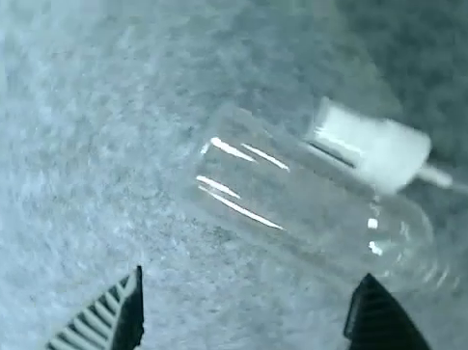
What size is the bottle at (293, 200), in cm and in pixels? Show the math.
Real span ≈ 12.3 cm
Endpoints: (200, 151), (447, 283)
Span in pixels = √((447 - 200)² + (283 - 151)²) = 280 px
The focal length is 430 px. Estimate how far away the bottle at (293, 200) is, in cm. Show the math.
Depth = focal length × real span / span in pixels = 430 × 12.3 / 280 = 18.9 cm
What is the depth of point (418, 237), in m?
0.19
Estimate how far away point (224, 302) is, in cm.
19.9
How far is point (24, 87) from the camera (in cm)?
17.2
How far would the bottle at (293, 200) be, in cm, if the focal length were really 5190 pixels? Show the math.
Depth = focal length × real span / span in pixels = 5190 × 12.3 / 280 = 228.0 cm
